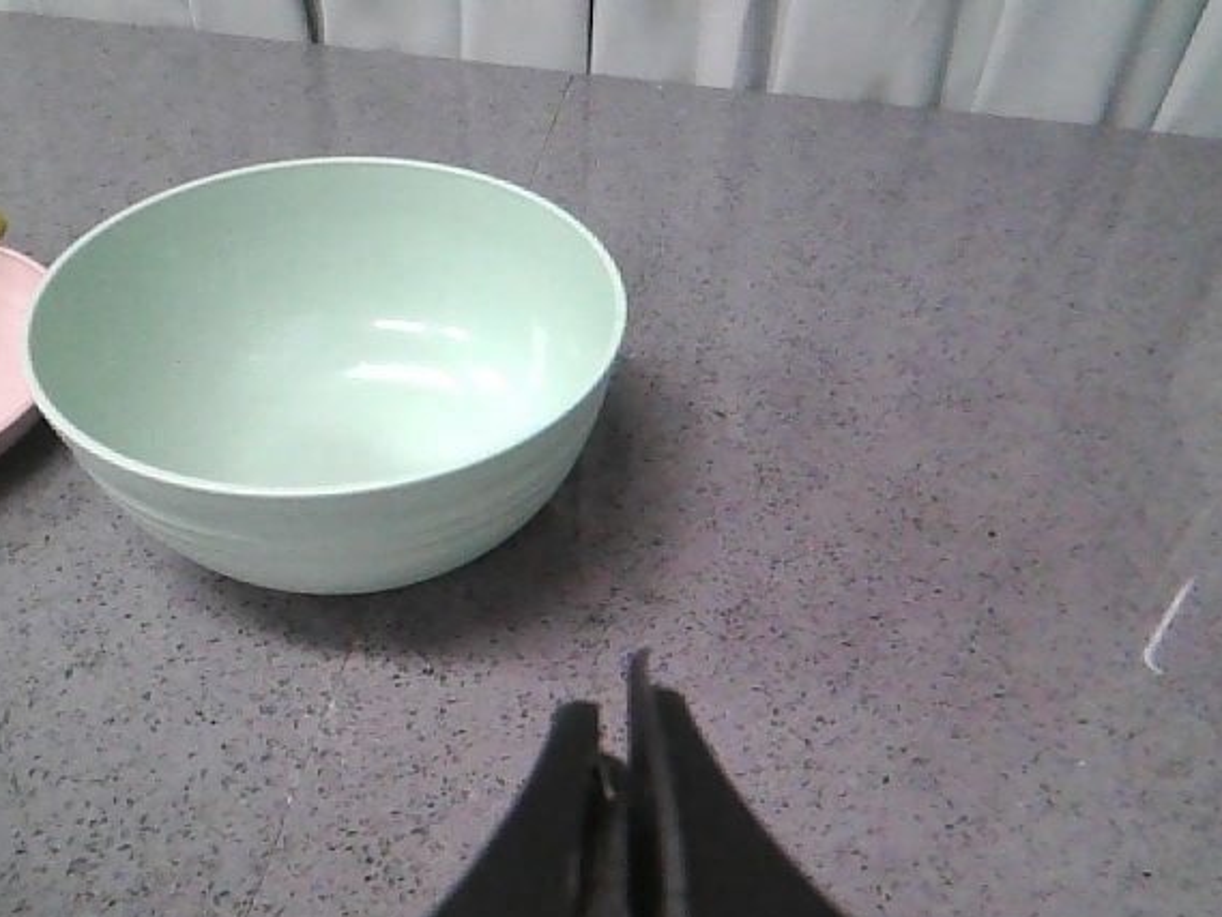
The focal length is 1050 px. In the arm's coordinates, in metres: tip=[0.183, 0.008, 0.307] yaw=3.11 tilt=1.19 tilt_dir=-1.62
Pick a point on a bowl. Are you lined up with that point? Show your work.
Bowl: pixel (325, 366)
Spot straight below the gripper: below the picture
Offset right in the picture ≈ -0.117 m
Offset up in the picture ≈ 0.305 m
Picture right, in the arm's axes = (cos(yaw), sin(yaw)) = (cos(3.11), sin(3.11)) = (-1.000, 0.032)
Picture up, in the arm's axes = (-sin(yaw), cos(yaw)) = (-0.032, -1.000)
Move = offset right · picture right + offset up · picture up = -0.117 · (-1.000, 0.032) + 0.305 · (-0.032, -1.000) = (0.107, -0.309) m
Goal = tip + move = (0.183, 0.008) + (0.107, -0.309) = (0.290, -0.301) m
Distance to move = √(0.107² + (-0.309)²) = 0.327 m
Lined up (within 0.02 m)? 0.327 ≥ 0.02, so no
